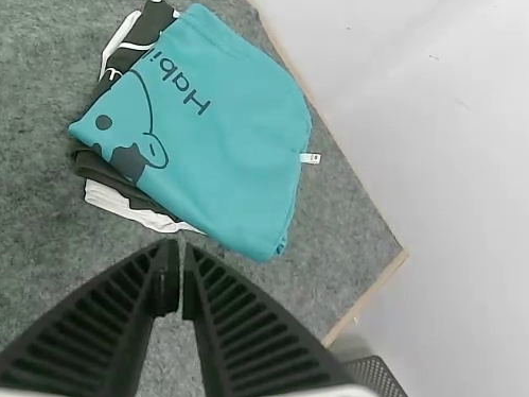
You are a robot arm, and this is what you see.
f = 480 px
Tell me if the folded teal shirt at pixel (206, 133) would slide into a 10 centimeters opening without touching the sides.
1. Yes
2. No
2
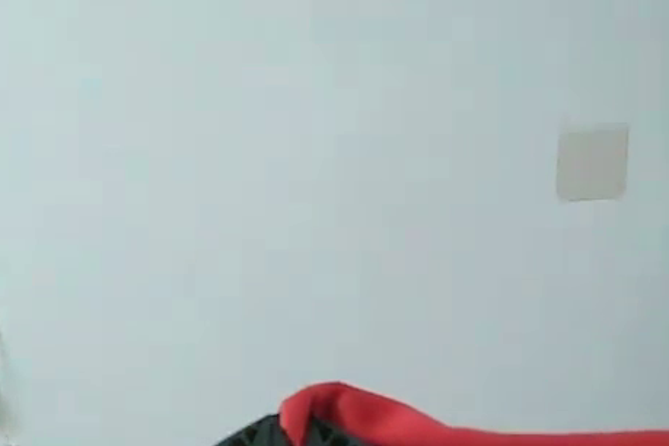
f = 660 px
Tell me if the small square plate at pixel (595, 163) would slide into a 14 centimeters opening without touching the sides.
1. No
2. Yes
2
